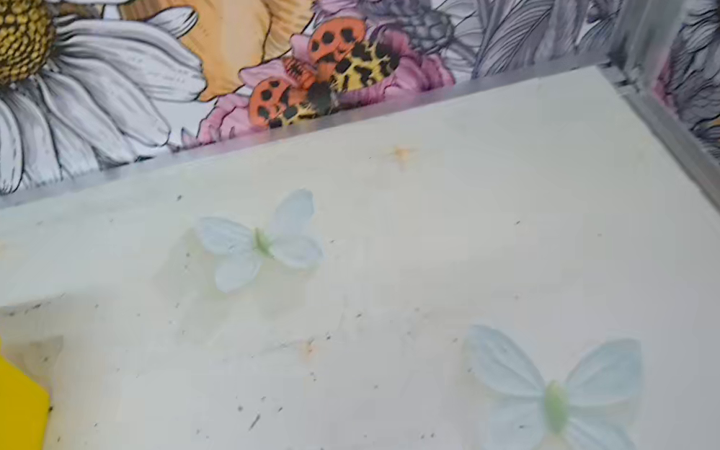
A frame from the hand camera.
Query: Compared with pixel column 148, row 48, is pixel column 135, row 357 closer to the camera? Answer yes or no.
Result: Yes
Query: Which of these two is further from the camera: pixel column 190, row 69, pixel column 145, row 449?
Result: Pixel column 190, row 69
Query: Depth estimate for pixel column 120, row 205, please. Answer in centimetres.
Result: Roughly 43.5 cm
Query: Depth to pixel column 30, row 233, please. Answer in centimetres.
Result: Roughly 42.2 cm
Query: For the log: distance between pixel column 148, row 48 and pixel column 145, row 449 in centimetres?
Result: Roughly 31.4 cm
